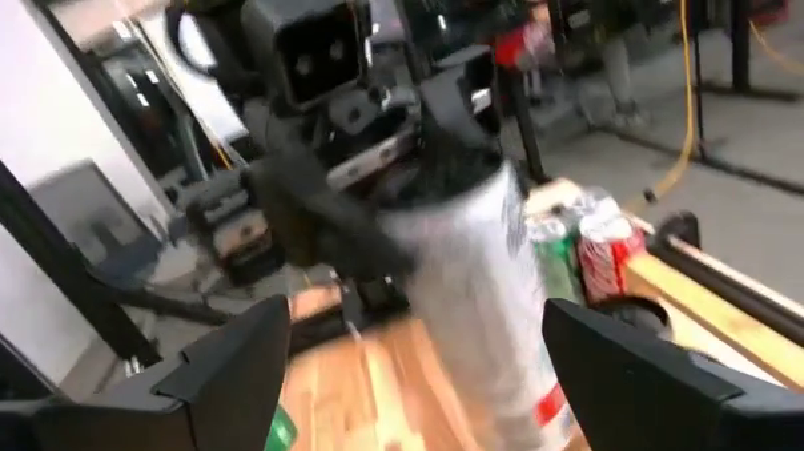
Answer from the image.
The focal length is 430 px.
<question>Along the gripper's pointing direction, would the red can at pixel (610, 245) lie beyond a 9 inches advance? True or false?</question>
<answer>true</answer>
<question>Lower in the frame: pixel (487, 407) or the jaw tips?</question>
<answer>pixel (487, 407)</answer>
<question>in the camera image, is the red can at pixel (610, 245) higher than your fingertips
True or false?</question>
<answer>true</answer>
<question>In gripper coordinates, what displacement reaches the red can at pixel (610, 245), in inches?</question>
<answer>8.6 right, then 4.1 down, then 12.3 forward</answer>
